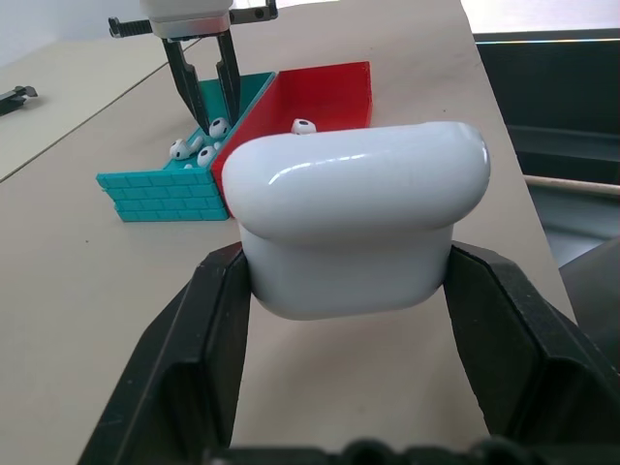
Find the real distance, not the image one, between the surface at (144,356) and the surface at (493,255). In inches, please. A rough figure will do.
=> 3 in.
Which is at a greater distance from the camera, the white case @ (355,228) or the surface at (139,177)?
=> The surface at (139,177).
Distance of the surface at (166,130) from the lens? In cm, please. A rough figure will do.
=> 33 cm.
